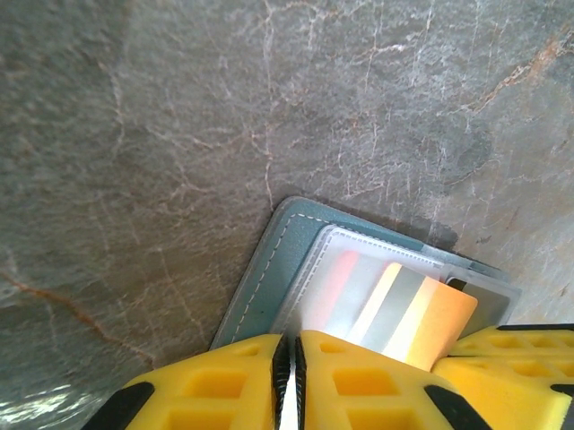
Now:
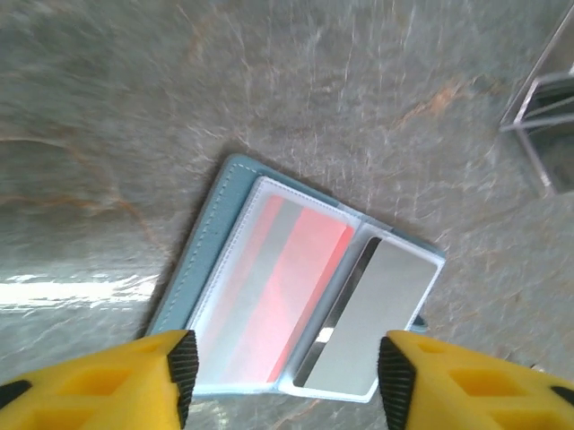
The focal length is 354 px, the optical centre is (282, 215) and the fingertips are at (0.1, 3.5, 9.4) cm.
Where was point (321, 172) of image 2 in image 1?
[379, 184]
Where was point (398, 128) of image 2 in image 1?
[485, 107]
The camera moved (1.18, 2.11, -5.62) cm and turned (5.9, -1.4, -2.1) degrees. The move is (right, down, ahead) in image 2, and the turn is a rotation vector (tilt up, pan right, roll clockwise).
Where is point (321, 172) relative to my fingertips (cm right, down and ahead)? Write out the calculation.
Match in image 1: (379, 184)
Lens distortion: small
Without the rotation = (379, 184) rotated by (-5.9, 1.4, 2.1) degrees = (388, 224)
Shift in x = 388 - 321 = 67 px
Pixels from centre = 388 - 282 = 106 px
Depth = (focal length * move right - pixels from centre * move ahead) / shift = (354 * 1.18 - 106 * (-5.62)) / 67 = (417.72 - (-595.72)) / 67 = 1013.44 / 67 = 15.1 cm
Right of the camera = (x - centre x) * depth / focal length = (321 - 282) * 15.1 / 354 = 1.7 cm
Down from the camera = (y - centre y) * depth / focal length = (172 - 215) * 15.1 / 354 = -1.8 cm
From the fingertips = (right, down, depth) - fingertips = (1.7, -1.8, 15.1) - (0.1, 3.5, 9.4) = (1.6, -5.3, 5.7) cm
Between the fingers? no
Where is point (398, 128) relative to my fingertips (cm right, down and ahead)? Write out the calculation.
Match in image 1: (485, 107)
Lens distortion: small
Without the rotation = (485, 107) rotated by (-5.9, 1.4, 2.1) degrees = (495, 152)
Shift in x = 495 - 398 = 97 px
Pixels from centre = 495 - 282 = 213 px
Depth = (focal length * move right - pixels from centre * move ahead) / shift = (354 * 1.18 - 213 * (-5.62)) / 97 = (417.72 - (-1197.06)) / 97 = 1614.78 / 97 = 16.6 cm
Right of the camera = (x - centre x) * depth / focal length = (398 - 282) * 16.6 / 354 = 5.4 cm
Down from the camera = (y - centre y) * depth / focal length = (128 - 215) * 16.6 / 354 = -4.1 cm
From the fingertips = (right, down, depth) - fingertips = (5.4, -4.1, 16.6) - (0.1, 3.5, 9.4) = (5.3, -7.6, 7.2) cm
Between the fingers? no
